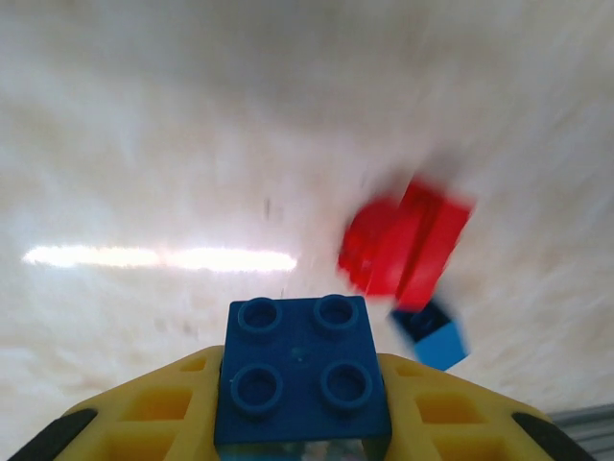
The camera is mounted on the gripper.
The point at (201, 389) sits 7.0 cm from the camera.
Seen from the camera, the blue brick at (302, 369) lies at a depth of 7.7 cm.
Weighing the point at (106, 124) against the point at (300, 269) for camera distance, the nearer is the point at (106, 124).
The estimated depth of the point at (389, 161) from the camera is 20.0 cm.
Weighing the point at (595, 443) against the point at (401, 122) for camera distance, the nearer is the point at (401, 122).
